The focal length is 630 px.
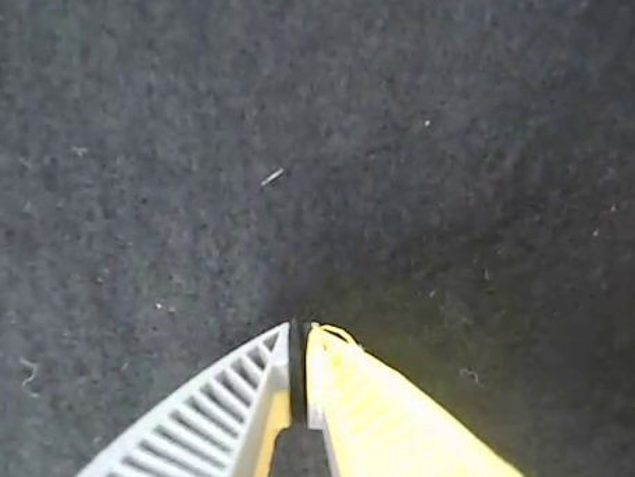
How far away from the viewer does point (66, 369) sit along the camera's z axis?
0.128 metres

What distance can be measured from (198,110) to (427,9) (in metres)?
0.044

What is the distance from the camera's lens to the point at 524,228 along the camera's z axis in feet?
0.379

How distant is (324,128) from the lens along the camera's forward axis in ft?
0.373

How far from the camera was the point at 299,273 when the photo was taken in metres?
0.120

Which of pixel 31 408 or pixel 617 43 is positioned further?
pixel 31 408

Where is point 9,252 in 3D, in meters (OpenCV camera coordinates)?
(-0.059, 0.003, 0.123)

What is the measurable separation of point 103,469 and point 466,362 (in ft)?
0.225

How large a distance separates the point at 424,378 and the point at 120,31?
8.5cm

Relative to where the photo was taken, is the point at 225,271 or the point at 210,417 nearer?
the point at 210,417

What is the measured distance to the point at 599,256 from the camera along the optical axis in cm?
11.6

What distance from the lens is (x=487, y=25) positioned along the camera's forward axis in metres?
0.108

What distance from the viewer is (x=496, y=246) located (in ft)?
0.383

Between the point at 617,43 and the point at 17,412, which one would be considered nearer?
the point at 617,43

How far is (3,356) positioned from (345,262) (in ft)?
0.234

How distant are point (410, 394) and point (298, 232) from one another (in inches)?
1.43

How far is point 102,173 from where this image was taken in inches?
4.64

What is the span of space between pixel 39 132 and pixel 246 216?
4.0 centimetres

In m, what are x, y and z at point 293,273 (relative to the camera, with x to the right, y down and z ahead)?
(-0.004, 0.007, 0.120)

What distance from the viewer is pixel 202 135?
115 mm

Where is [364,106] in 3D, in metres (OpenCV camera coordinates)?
(0.008, -0.023, 0.112)
